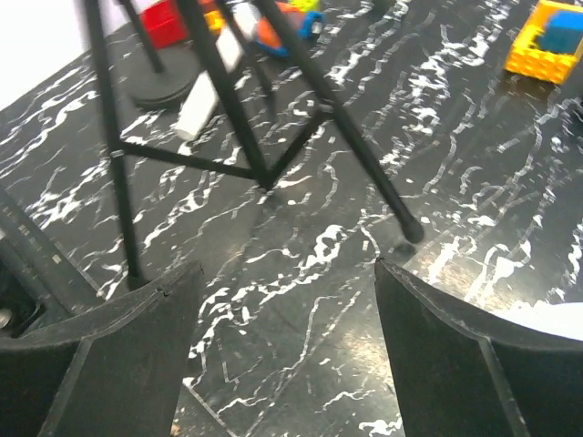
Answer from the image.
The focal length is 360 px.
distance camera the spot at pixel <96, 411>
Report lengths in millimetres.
69 millimetres
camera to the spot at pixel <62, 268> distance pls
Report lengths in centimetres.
38.6 centimetres
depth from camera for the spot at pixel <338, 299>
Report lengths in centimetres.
32.4 centimetres
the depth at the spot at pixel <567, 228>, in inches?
12.8 inches
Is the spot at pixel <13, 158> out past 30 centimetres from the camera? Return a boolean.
true
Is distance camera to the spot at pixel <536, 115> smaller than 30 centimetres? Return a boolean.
false
